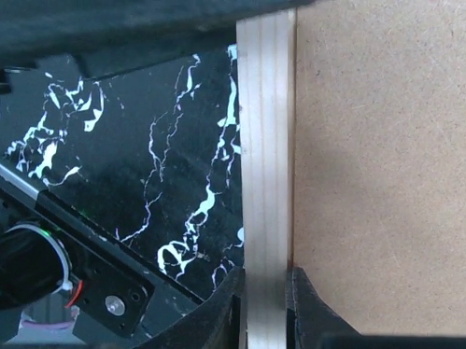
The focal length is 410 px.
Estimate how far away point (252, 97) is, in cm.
12.4
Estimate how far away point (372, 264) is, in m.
0.245
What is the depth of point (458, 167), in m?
0.218
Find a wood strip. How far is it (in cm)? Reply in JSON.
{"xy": [266, 33], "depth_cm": 12.1}
